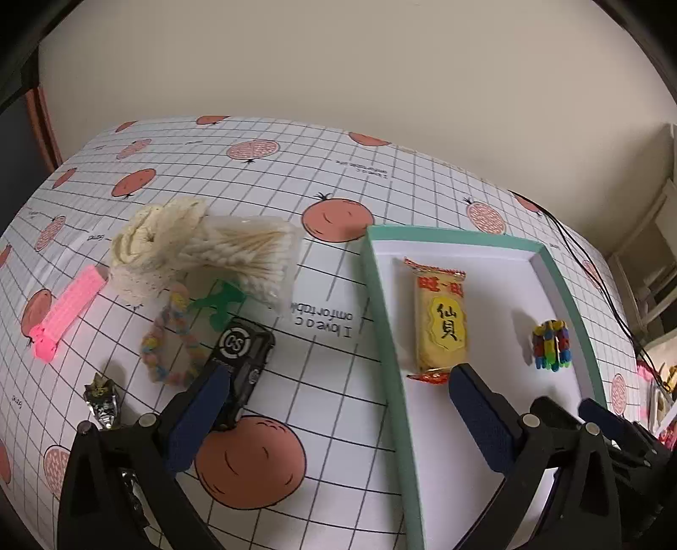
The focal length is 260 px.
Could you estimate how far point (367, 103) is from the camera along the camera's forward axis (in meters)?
0.32

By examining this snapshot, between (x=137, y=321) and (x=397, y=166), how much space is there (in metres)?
0.33

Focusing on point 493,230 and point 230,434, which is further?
point 493,230

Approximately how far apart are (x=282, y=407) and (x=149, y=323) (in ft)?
0.38

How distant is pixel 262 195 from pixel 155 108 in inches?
19.94

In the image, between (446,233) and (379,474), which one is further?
(446,233)

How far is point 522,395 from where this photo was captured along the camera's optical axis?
14.5cm

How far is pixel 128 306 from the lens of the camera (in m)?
0.16

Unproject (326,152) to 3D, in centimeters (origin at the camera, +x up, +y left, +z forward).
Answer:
(16.6, 0.7, 30.6)

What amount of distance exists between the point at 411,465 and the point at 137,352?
0.19m

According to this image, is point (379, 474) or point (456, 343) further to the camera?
point (456, 343)

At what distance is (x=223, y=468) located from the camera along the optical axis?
110mm

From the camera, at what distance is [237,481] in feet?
0.35

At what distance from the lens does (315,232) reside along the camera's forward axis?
22.0cm

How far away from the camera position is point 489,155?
302 millimetres

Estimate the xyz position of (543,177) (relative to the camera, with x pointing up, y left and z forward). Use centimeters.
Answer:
(16.5, -33.6, 28.4)

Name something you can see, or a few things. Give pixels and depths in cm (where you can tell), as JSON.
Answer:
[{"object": "teal-rimmed white tray", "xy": [383, 322], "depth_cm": 15.7}, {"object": "grid cloth", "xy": [326, 381], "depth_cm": 14.9}, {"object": "pastel braided hair band", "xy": [169, 339]}, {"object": "pink clip", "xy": [70, 311]}, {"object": "colourful block toy", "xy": [551, 345]}, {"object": "black toy car", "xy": [243, 360], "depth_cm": 12.9}]

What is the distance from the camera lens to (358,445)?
0.419 ft
